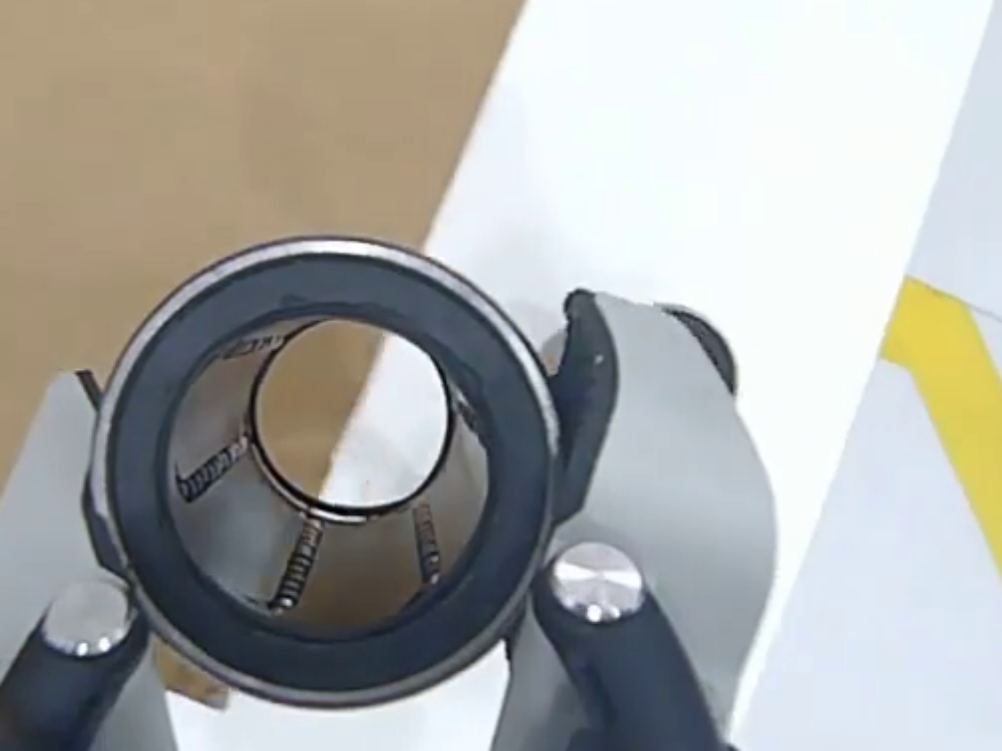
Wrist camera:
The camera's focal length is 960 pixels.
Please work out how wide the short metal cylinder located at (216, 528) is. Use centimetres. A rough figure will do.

about 5 cm

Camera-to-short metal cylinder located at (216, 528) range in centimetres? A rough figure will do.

about 11 cm

